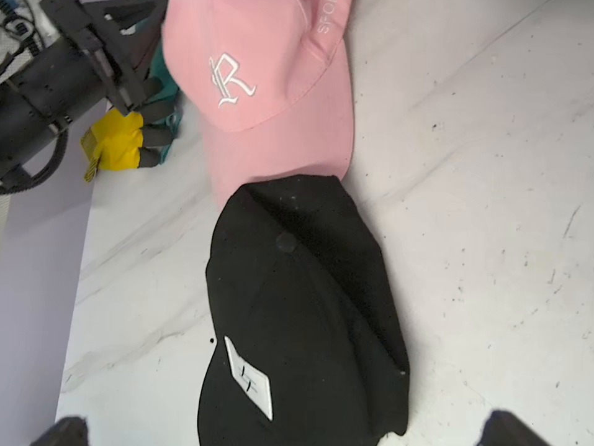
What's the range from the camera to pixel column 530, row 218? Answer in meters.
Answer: Roughly 0.275 m.
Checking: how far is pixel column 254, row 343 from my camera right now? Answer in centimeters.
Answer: Roughly 30.2 cm.
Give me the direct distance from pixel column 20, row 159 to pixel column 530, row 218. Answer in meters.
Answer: Roughly 0.379 m.
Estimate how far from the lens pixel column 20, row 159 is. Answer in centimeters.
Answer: Roughly 32.6 cm.
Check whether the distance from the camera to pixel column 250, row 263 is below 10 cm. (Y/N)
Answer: N.
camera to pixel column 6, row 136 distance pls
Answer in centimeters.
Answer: Roughly 31.1 cm.
